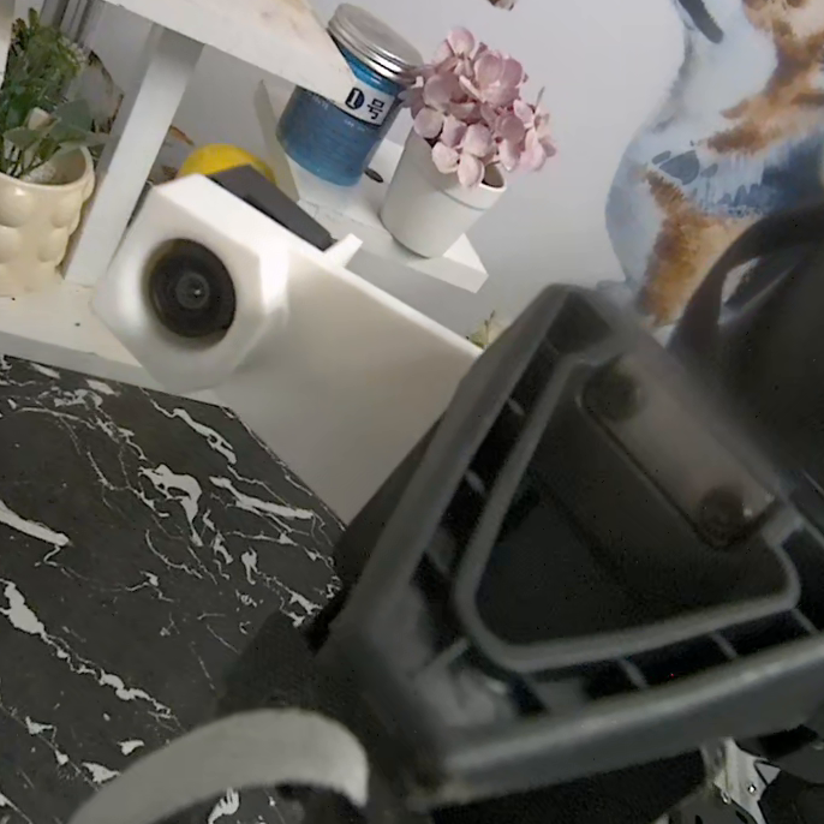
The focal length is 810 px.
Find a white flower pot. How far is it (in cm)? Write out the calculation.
Location: (431, 206)
Opposite edges: (389, 182), (472, 225)
Apparent span = √((472 − 389)² + (225 − 182)²) = 93 px
Real span ≈ 5.7 cm
Depth = focal length × real span ÷ apparent span = 810 × 5.7 ÷ 93 = 49.6 cm
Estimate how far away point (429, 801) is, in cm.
7.9
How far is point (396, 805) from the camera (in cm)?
8.3
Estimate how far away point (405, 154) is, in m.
0.493
